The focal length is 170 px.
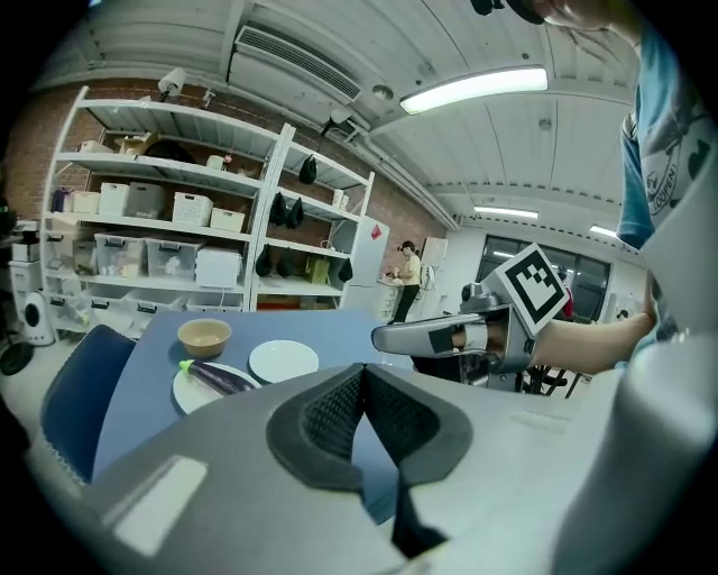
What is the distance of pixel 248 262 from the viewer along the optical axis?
3.831 ft

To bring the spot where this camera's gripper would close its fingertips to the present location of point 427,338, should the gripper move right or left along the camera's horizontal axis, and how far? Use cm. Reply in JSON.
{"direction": "right", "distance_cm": 5.1}

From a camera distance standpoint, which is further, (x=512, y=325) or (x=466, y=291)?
(x=466, y=291)

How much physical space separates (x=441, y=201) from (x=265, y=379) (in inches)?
180.58

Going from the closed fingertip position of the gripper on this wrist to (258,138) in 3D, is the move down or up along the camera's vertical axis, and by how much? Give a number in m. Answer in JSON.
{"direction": "up", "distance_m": 1.246}

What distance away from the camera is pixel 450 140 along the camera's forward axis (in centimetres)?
169.3

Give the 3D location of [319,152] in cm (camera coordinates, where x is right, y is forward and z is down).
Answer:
(-52.0, 181.0, -167.7)

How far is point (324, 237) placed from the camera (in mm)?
2218

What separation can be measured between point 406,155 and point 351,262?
2089 mm

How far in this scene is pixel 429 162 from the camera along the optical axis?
2.330 m

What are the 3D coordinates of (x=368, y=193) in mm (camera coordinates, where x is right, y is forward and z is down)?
(92, 1705, -974)

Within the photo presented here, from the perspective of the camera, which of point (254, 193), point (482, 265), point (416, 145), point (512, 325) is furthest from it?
point (482, 265)

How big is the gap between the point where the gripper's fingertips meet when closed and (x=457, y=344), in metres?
0.080

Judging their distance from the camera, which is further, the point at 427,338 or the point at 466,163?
the point at 466,163

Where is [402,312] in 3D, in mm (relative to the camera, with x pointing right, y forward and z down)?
(731, 2868, 504)

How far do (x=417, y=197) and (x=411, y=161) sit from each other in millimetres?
742

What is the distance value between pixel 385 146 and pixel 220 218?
249.2 cm

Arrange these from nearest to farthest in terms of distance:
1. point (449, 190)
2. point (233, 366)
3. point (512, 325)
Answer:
point (512, 325) < point (233, 366) < point (449, 190)

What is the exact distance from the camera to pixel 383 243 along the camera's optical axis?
83.64 inches

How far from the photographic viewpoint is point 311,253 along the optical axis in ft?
6.899

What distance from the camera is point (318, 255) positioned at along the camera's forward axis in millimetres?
2127

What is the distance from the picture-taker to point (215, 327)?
32.5 centimetres

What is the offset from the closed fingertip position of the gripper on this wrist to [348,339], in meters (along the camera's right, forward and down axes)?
(-0.046, 0.422, 0.128)

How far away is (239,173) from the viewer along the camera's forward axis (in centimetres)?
110.6

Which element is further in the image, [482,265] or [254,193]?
[482,265]

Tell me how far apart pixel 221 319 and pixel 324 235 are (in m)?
1.952

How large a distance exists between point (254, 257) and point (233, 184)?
634mm
